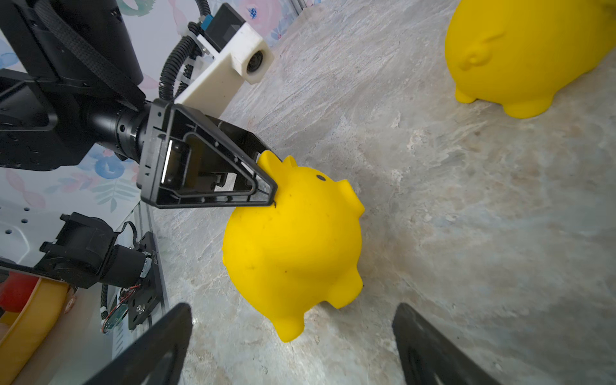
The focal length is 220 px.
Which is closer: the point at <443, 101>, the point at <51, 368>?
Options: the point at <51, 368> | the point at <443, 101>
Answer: the point at <443, 101>
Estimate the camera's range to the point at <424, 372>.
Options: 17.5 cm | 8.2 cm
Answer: 8.2 cm
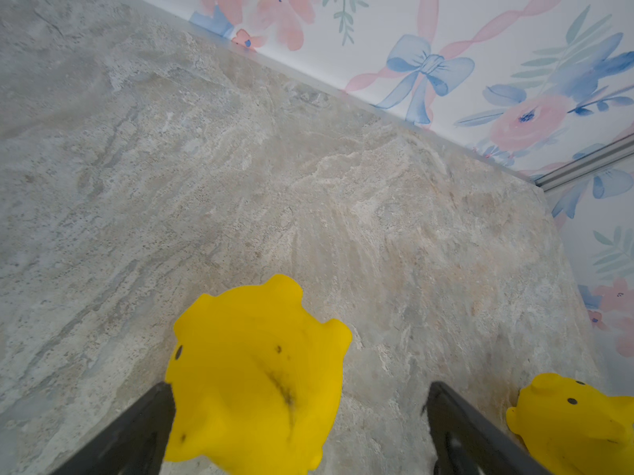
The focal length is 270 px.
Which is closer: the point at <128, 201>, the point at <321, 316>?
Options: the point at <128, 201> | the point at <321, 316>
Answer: the point at <128, 201>
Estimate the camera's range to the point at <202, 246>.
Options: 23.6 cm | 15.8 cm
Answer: 23.6 cm
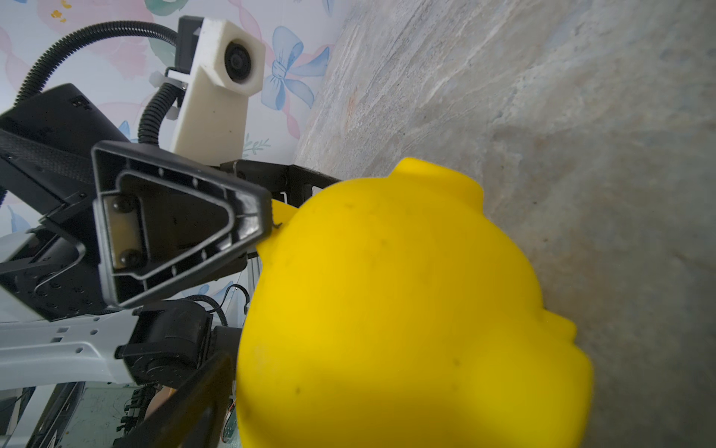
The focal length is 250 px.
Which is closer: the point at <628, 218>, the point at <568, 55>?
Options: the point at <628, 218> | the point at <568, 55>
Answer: the point at <628, 218>
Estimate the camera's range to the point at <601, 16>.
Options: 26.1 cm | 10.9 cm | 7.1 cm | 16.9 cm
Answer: 10.9 cm
